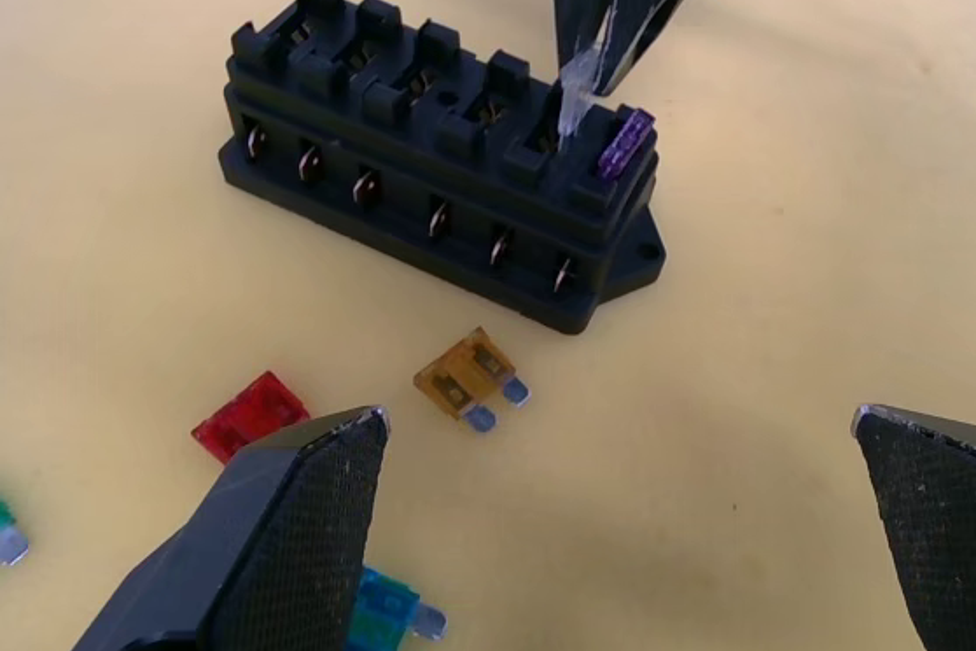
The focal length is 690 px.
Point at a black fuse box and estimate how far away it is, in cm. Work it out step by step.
Location: (375, 130)
Edges: (231, 57), (664, 250)
Span in pixels = √((664 − 231)² + (250 − 57)²) = 474 px
Actual span ≈ 11.1 cm
Depth = focal length × actual span ÷ span in pixels = 690 × 11.1 ÷ 474 = 16.2 cm
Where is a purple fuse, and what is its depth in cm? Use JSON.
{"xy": [616, 158], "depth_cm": 14.6}
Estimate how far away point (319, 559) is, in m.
0.075
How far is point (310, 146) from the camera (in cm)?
16.4
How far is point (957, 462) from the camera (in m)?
0.079
